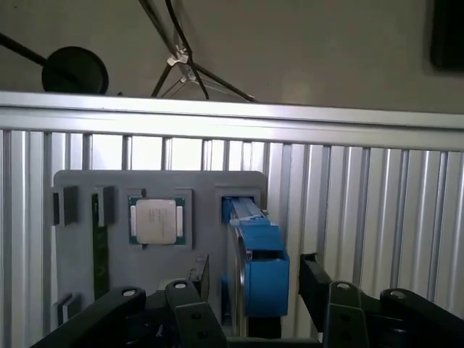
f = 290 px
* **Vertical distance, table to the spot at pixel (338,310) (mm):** 202
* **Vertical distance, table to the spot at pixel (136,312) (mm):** 187
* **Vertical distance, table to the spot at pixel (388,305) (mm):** 188
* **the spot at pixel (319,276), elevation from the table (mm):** 165
